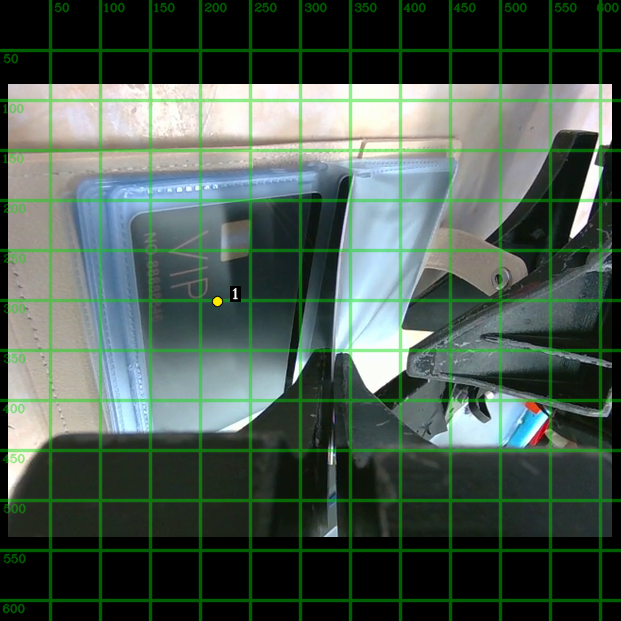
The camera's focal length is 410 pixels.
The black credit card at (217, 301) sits 5 cm from the gripper's fingertips.
